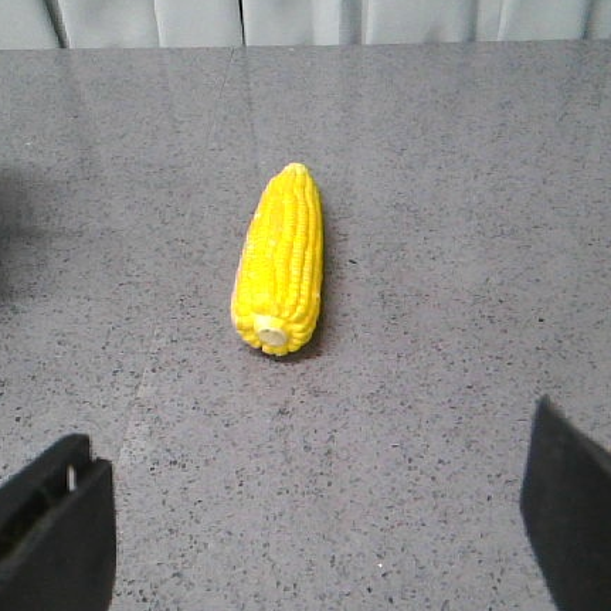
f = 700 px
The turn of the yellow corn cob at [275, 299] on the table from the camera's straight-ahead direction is 5 deg.
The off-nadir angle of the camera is 47 deg.
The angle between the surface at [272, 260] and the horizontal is 0 deg.
